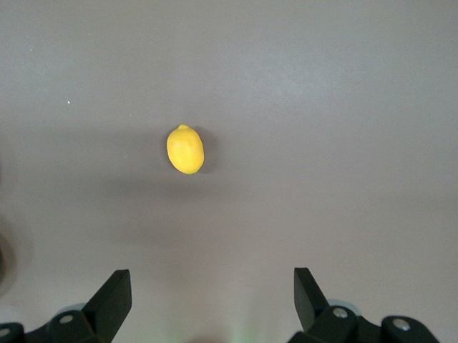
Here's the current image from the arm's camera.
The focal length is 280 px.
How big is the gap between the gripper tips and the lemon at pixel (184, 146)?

34.2 cm

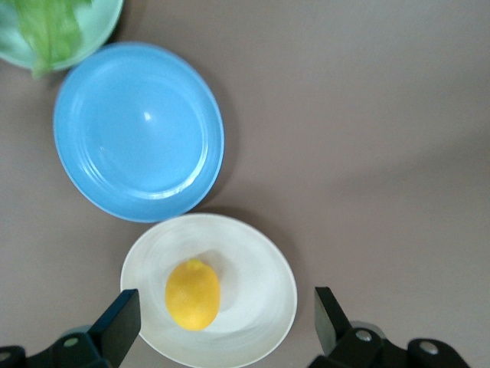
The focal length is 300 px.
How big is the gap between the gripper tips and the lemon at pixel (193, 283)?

17.6 cm

